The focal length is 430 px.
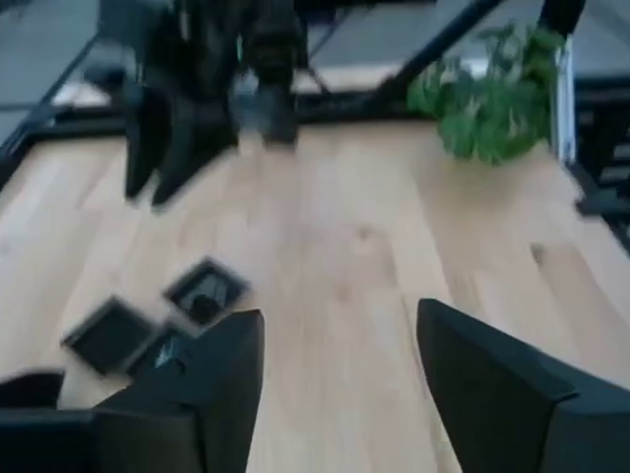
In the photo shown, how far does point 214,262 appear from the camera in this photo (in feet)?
1.42

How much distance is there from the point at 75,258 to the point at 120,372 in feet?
0.54

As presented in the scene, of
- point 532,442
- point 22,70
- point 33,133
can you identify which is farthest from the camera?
point 22,70

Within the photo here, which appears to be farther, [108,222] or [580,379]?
[108,222]

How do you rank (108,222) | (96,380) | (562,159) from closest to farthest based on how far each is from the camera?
(96,380) < (108,222) < (562,159)

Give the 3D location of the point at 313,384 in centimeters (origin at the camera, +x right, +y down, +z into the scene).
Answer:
(-0.2, 12.1, 34.6)

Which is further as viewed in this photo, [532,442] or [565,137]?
[565,137]

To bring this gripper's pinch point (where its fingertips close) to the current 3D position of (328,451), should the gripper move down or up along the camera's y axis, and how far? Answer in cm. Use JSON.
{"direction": "down", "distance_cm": 13.8}

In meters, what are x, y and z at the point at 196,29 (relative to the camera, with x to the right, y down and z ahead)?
(-0.080, -0.138, 0.281)

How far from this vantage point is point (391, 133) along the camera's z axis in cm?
59.5

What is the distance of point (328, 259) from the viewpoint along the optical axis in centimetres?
43.9

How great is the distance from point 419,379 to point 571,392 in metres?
0.30

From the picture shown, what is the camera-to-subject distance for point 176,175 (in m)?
0.31

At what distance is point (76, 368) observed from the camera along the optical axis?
1.180 feet

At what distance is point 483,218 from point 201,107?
326mm

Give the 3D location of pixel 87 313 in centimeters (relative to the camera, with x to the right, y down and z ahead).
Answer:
(-22.1, 7.5, 40.0)

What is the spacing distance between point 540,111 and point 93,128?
0.59 m

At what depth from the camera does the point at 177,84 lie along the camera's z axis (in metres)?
0.30

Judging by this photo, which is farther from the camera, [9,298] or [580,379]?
[9,298]

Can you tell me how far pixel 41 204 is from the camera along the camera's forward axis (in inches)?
20.26

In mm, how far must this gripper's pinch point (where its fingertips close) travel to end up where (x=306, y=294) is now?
302

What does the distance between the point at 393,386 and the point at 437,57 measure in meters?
0.41

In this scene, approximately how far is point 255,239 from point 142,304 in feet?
0.43

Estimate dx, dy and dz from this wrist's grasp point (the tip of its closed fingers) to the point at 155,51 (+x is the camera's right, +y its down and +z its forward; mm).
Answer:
(-106, -136, 153)

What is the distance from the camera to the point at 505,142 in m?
0.48

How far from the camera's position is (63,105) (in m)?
0.65

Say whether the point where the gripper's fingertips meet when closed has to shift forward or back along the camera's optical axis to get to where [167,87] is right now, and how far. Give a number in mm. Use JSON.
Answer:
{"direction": "forward", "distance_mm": 191}
